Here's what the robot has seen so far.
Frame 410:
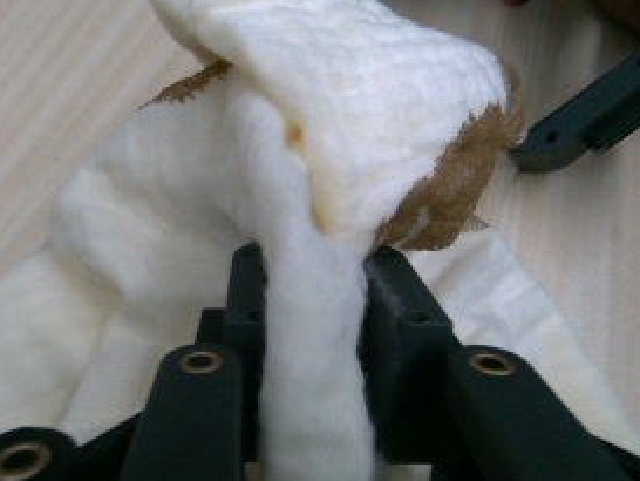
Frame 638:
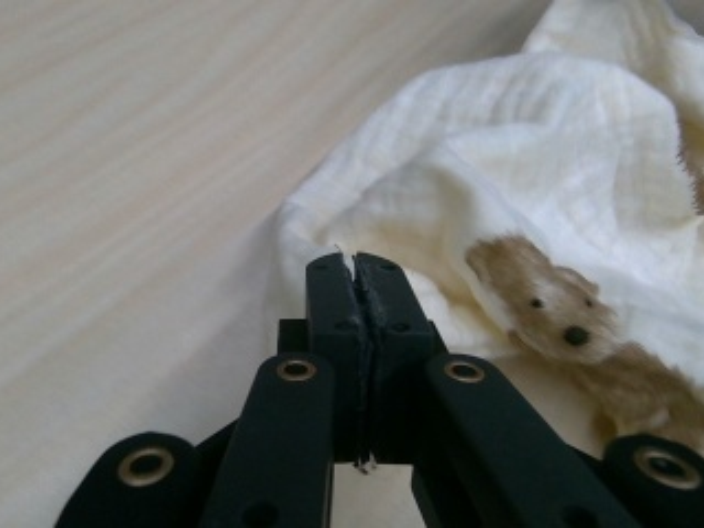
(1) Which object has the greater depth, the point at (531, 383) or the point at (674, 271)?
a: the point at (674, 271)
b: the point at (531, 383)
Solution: a
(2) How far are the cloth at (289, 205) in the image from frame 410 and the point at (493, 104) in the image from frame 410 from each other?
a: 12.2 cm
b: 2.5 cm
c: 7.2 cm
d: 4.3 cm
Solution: d
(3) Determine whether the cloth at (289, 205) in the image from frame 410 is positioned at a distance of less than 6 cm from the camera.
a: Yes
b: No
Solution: b
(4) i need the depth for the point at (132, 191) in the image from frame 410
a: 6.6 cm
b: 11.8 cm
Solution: b
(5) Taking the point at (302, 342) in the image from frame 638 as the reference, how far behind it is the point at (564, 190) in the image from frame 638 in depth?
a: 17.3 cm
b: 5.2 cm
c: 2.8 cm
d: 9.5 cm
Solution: b
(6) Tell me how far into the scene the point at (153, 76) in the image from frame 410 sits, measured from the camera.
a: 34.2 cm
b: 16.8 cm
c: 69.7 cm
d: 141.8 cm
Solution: b
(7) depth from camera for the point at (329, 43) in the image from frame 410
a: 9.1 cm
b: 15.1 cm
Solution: a
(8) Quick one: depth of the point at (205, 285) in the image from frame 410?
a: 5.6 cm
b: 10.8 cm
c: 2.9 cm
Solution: b
